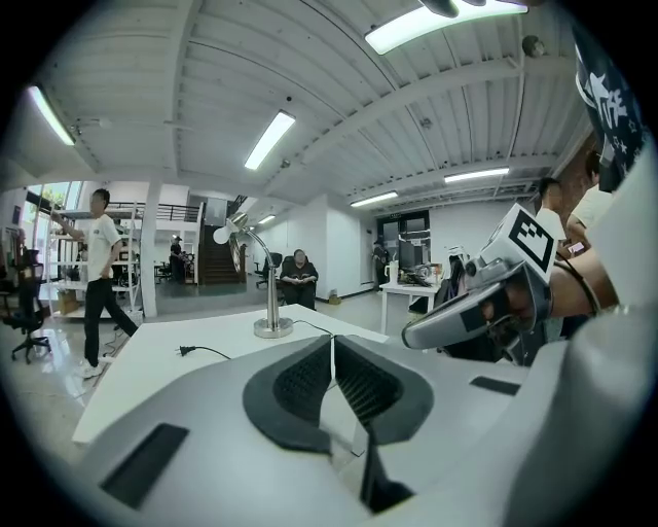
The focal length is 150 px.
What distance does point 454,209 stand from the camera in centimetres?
347.7

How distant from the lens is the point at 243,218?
1.526ft

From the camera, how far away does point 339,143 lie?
2.102m

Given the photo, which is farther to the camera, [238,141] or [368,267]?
[368,267]

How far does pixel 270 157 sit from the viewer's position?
93.94 inches

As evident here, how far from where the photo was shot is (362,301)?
3868mm

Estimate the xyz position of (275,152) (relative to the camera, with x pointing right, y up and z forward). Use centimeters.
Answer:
(-94.6, 185.5, 225.6)

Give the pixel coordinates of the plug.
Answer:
[185, 352]

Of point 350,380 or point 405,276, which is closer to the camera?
point 350,380

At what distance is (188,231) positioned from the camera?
3751mm

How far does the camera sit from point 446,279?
1477 mm

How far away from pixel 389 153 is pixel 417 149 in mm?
499

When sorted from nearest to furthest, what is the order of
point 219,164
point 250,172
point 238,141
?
point 238,141 → point 219,164 → point 250,172

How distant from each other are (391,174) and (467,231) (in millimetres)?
2582

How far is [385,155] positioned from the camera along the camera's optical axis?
7.671 ft

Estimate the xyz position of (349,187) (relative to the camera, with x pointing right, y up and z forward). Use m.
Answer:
(0.460, 1.822, 3.621)

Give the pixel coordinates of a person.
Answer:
(99, 272)

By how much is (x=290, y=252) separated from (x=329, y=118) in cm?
340.4

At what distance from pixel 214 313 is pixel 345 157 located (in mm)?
3768
